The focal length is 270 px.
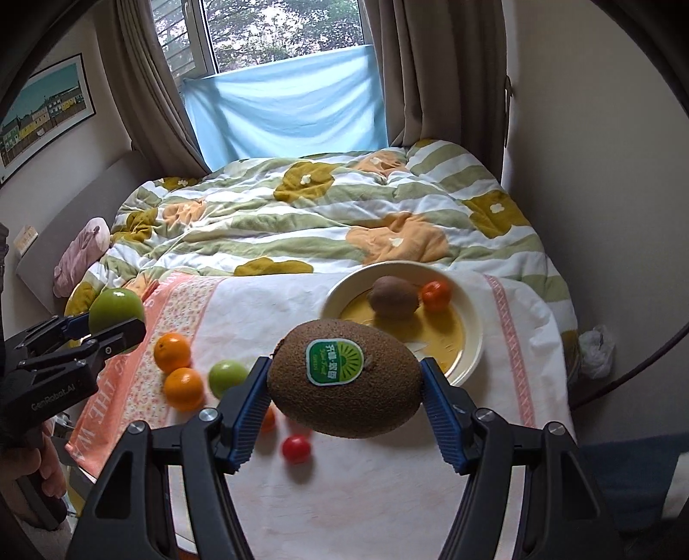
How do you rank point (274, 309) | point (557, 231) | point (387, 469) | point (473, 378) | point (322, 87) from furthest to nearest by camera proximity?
1. point (322, 87)
2. point (557, 231)
3. point (274, 309)
4. point (473, 378)
5. point (387, 469)

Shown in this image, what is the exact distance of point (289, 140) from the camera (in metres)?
1.30

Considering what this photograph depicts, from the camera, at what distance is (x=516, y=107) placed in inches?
30.39

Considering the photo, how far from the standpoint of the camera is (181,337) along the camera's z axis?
1.045 ft

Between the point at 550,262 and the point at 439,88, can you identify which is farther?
the point at 439,88

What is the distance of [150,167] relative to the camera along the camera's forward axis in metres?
1.20

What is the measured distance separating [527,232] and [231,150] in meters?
1.59

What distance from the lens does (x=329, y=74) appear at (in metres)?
1.01

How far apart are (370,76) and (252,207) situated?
927 millimetres

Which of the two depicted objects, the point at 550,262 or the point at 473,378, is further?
the point at 550,262

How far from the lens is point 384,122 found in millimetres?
1185

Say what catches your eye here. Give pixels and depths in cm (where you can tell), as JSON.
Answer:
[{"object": "flowered quilt", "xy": [302, 216], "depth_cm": 82.2}, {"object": "blue sheet", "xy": [284, 108], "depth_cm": 116.5}, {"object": "wall", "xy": [603, 172]}, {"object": "small red-orange fruit", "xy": [436, 295], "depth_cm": 30.9}, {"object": "brown kiwi", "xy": [345, 384], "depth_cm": 8.6}, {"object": "cream bowl", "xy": [472, 345], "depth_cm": 27.4}]

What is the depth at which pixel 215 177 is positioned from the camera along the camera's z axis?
1.23 m

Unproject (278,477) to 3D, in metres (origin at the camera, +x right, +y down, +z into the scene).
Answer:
(-0.070, 0.192, 0.225)

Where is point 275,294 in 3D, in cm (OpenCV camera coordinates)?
(-10.5, -0.1, 39.4)

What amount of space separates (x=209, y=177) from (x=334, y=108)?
809 mm

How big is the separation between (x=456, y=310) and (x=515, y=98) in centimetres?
119.0

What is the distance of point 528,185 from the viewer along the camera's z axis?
2.910 feet
